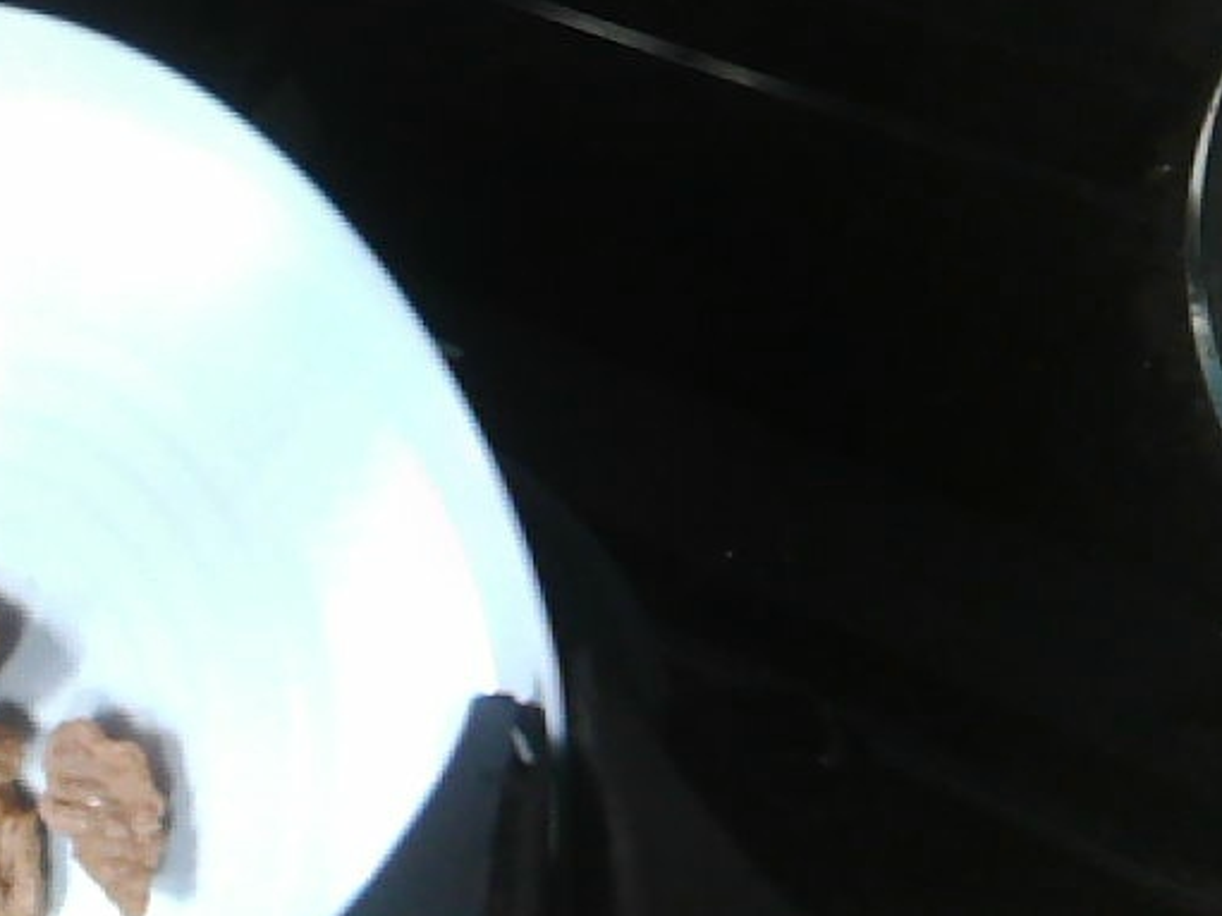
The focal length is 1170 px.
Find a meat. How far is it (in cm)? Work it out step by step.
Position in the image: (101, 797)
Edges: (50, 734), (159, 864)
Apparent size = sqrt((159 - 50)^2 + (864 - 734)^2) = 170 px
Actual size ≈ 2.0 cm
Distance = focal length * actual size / apparent size = 1170 * 2.0 / 170 = 13.8 cm
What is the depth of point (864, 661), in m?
0.199
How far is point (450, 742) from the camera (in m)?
0.122
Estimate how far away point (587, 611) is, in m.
0.207
